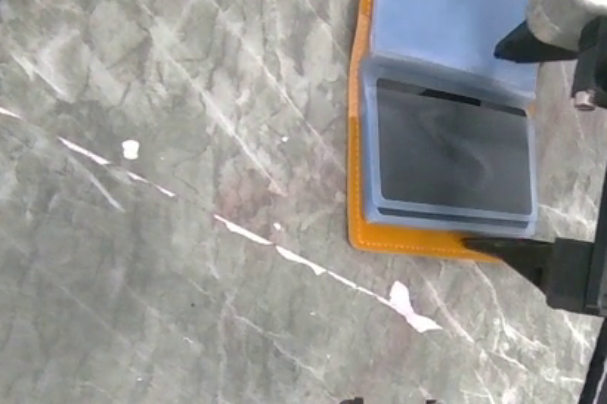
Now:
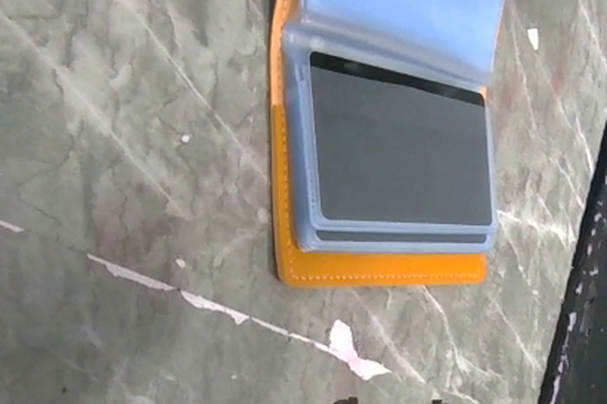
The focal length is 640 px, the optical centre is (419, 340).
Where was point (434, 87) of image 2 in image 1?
[483, 103]
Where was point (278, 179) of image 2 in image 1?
[351, 169]
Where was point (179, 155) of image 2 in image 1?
[280, 150]
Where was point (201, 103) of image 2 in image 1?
[297, 115]
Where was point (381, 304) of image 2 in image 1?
[435, 272]
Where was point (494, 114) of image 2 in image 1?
[540, 126]
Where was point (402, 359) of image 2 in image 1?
[453, 319]
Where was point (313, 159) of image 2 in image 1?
[376, 154]
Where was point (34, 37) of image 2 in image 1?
[190, 72]
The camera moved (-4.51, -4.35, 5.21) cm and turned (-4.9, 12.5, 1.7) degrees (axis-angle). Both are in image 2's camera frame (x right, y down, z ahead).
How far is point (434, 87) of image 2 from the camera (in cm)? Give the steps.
In image 1: (483, 103)
Lens distortion: small
Corrected for the turn = (483, 103) rotated by (4.9, -12.5, -1.7) degrees = (334, 38)
Disparity in x = 334 - 434 = -100 px
Pixels from centre = 334 - 419 = -85 px
Depth = (focal length × move right - pixels from centre × move ahead) / disparity = (640 × (-4.51) - (-85) × 5.21) / (-100) = (-2886.4 - (-442.85)) / (-100) = -2443.55 / (-100) = 24.4 cm
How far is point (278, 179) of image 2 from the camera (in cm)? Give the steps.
In image 1: (351, 169)
Lens distortion: small
Corrected for the turn = (351, 169) rotated by (4.9, -12.5, -1.7) degrees = (193, 103)
Disparity in x = 193 - 278 = -85 px
Pixels from centre = 193 - 419 = -226 px
Depth = (focal length × move right - pixels from centre × move ahead) / disparity = (640 × (-4.51) - (-226) × 5.21) / (-85) = (-2886.4 - (-1177.46)) / (-85) = -1708.94 / (-85) = 20.1 cm
